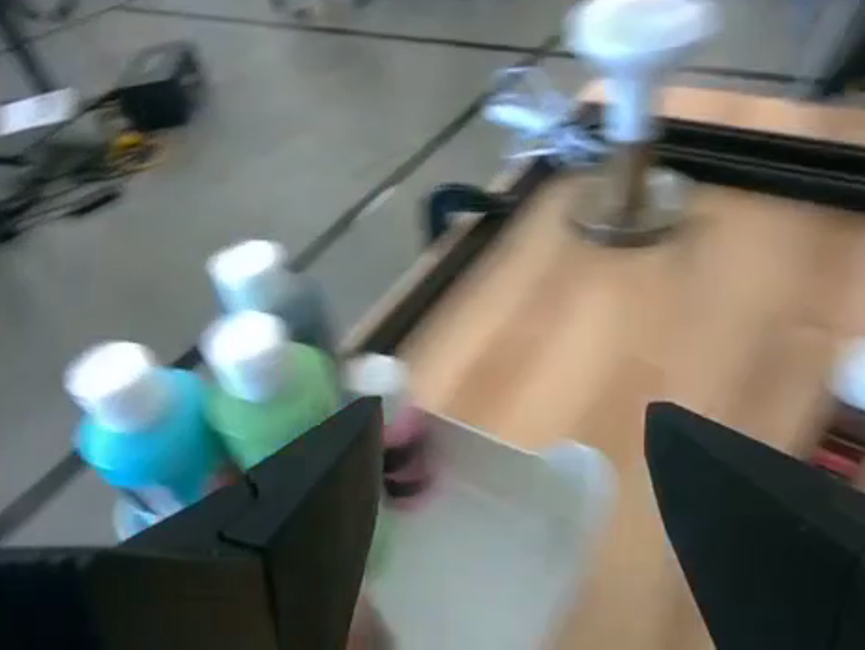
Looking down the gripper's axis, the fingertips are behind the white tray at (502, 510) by 0.18 metres.
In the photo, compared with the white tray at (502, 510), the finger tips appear higher.
